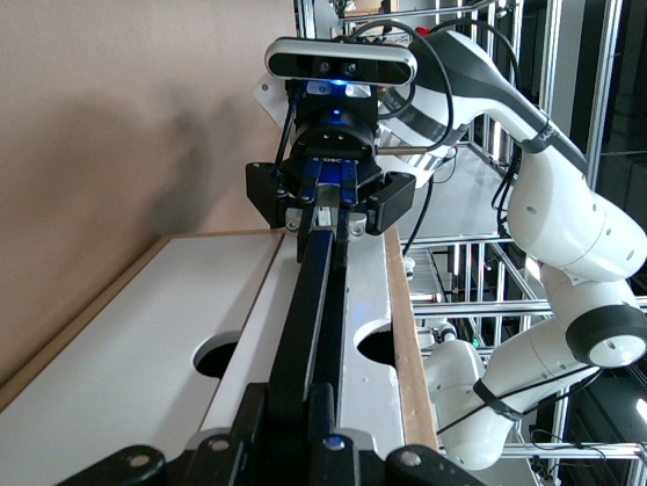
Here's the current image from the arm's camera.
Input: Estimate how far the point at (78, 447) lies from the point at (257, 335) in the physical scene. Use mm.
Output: Estimated: 99 mm.
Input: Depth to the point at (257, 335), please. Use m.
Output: 0.251 m from the camera.
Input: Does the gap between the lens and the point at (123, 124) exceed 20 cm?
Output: Yes
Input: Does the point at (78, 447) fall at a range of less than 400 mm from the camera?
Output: Yes
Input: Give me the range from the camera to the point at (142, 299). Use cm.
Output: Looks like 30.9 cm.
